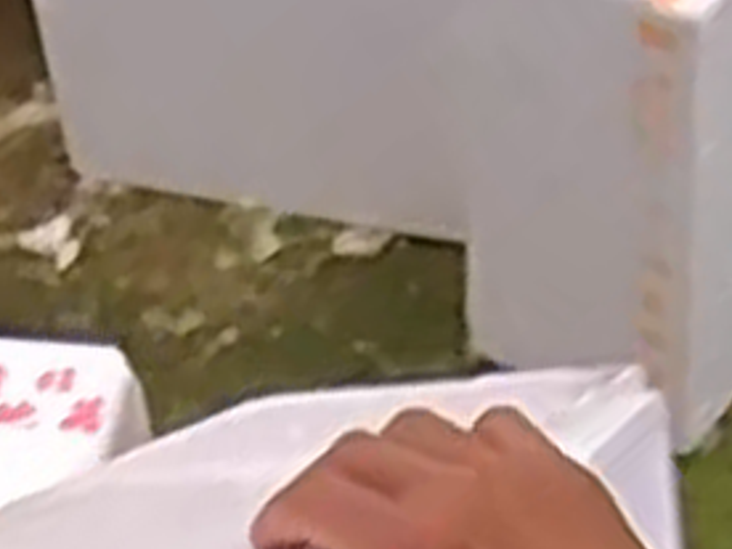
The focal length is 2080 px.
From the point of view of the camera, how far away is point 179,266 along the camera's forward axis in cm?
213.3

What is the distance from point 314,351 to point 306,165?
201 millimetres

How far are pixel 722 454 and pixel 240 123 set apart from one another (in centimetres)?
59.0

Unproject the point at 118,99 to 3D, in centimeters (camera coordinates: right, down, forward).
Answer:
(-25.5, -18.1, 215.6)

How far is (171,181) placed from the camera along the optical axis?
2.186 m

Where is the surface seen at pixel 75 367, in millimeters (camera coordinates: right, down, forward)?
(-179, 57, 1296)

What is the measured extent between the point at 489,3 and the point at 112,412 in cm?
56.2

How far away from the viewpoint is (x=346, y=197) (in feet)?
6.912

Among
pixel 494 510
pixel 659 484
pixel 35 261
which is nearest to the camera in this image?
pixel 494 510

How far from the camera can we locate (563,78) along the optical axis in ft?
5.481

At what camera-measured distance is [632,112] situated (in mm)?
1658

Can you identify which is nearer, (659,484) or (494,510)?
(494,510)

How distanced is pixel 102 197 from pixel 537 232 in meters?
0.608

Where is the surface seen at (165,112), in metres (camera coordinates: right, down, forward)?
(-0.205, -0.166, 2.138)

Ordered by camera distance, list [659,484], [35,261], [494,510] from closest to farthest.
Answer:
1. [494,510]
2. [659,484]
3. [35,261]

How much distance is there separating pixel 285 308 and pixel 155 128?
0.828ft

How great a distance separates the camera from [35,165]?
2.282 meters

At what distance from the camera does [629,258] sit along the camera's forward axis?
5.744 feet

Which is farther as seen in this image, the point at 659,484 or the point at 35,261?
the point at 35,261

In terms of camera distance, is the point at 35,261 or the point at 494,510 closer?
the point at 494,510

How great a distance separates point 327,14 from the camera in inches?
75.49

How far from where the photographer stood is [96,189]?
2.224 meters

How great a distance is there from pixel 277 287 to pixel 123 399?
0.797m
